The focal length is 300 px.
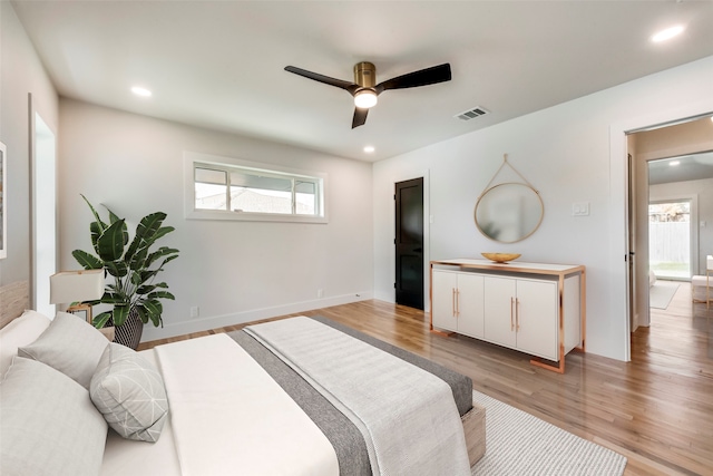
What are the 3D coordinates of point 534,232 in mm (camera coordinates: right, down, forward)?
(1997, -63, 3355)

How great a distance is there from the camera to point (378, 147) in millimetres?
4574

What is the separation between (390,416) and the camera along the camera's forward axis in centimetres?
118

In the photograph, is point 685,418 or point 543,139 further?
point 543,139

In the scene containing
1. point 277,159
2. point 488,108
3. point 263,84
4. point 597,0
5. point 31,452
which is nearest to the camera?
point 31,452

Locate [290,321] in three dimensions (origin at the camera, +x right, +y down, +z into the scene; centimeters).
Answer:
(-52, 66, 234)

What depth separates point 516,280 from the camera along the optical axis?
2.85 metres

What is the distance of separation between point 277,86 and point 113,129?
1960 mm

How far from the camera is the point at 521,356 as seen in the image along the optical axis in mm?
2912

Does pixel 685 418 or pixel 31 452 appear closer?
pixel 31 452

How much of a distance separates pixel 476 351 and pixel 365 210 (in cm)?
309

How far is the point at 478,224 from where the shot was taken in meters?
3.87

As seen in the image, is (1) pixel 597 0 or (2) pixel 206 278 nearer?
(1) pixel 597 0

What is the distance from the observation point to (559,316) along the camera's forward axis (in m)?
2.59

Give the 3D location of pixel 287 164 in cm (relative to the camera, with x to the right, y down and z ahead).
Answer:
(-102, -110, 445)

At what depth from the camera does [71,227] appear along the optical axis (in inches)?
118

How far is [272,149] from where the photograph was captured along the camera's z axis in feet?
14.1

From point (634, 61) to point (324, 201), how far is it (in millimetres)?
3758

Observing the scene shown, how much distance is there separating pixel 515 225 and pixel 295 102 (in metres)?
2.81

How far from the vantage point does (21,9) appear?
1792 millimetres

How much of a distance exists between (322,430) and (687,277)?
10.3 metres

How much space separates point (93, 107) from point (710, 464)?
17.7 feet

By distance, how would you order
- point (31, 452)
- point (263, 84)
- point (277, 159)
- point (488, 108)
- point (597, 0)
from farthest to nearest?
1. point (277, 159)
2. point (488, 108)
3. point (263, 84)
4. point (597, 0)
5. point (31, 452)
